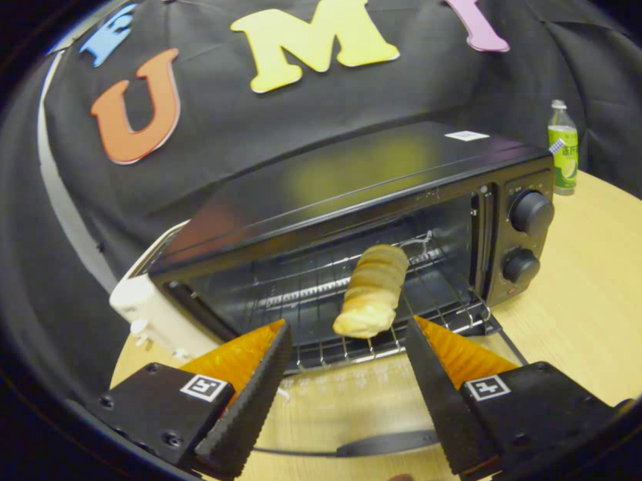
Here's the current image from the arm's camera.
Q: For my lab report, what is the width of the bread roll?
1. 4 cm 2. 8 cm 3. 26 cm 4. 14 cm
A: 1.
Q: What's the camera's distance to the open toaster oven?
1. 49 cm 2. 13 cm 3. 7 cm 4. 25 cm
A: 2.
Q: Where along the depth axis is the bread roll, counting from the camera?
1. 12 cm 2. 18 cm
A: 2.
